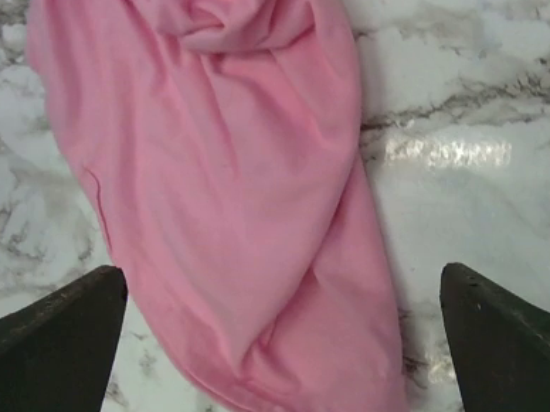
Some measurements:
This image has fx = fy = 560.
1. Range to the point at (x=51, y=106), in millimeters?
421 mm.
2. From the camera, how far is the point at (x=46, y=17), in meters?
0.384 m.
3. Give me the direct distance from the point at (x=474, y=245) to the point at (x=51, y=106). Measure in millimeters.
321 mm.
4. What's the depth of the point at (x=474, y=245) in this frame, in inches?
10.0 in.
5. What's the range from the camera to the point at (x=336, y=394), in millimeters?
293 mm.
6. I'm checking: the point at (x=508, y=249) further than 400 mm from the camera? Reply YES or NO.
NO.
